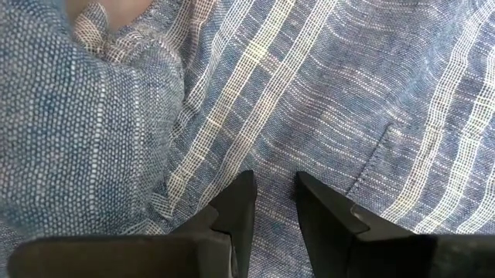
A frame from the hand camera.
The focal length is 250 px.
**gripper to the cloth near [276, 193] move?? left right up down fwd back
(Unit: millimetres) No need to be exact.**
1 to the right / 2 down / 4 back

